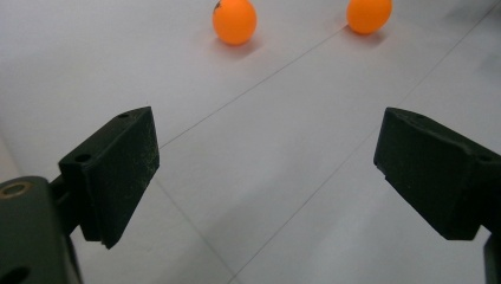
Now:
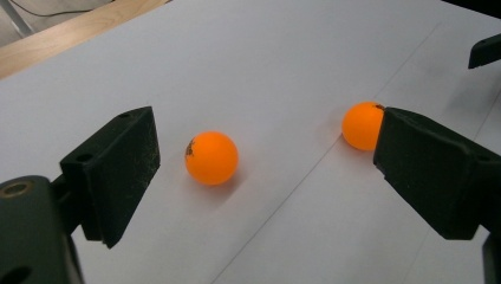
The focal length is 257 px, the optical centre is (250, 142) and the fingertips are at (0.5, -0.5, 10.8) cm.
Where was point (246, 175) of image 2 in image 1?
[261, 43]
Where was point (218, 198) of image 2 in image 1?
[236, 58]
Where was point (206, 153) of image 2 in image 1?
[232, 7]
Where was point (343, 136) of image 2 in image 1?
[348, 26]
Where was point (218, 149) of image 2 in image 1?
[241, 5]
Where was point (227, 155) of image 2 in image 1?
[248, 14]
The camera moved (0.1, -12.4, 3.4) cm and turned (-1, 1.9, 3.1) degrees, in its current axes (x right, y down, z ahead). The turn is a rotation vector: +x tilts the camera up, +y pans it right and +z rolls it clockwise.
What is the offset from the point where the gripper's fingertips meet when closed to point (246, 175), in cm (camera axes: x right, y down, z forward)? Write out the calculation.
Same point in image 1: (261, 43)
Lens distortion: small
Without the rotation = (261, 43) rotated by (1, -1.9, -3.1) degrees = (247, 38)
Disparity in y = 38 - 175 = -137 px
Pixels from centre = 38 - 142 = -104 px
Depth = (focal length * move down - pixels from centre * move ahead) / disparity = (257 * (-12.4) - (-104) * 3.4) / (-137) = (-3186.8 - (-353.6)) / (-137) = -2833.2 / (-137) = 20.7 cm
Right of the camera = (x - centre x) * depth / focal length = (246 - 250) * 20.7 / 257 = -0.3 cm
Down from the camera = (y - centre y) * depth / focal length = (175 - 142) * 20.7 / 257 = 2.7 cm
From the fingertips = (right, down, depth) - fingertips = (-0.3, 2.7, 20.7) - (0.5, -0.5, 10.8) = (-0.8, 3.2, 9.9) cm
Between the fingers? no
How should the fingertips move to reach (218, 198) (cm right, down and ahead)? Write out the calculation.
Same point in image 1: (236, 58)
Lens distortion: small
Without the rotation = (236, 58) rotated by (1, -1.9, -3.1) degrees = (223, 54)
Disparity in y = 54 - 198 = -144 px
Pixels from centre = 54 - 142 = -88 px
Depth = (focal length * move down - pixels from centre * move ahead) / disparity = (257 * (-12.4) - (-88) * 3.4) / (-144) = (-3186.8 - (-299.2)) / (-144) = -2887.6 / (-144) = 20.1 cm
Right of the camera = (x - centre x) * depth / focal length = (218 - 250) * 20.1 / 257 = -2.5 cm
Down from the camera = (y - centre y) * depth / focal length = (198 - 142) * 20.1 / 257 = 4.4 cm
From the fingertips = (right, down, depth) - fingertips = (-2.5, 4.4, 20.1) - (0.5, -0.5, 10.8) = (-3.0, 4.9, 9.3) cm
Between the fingers? no
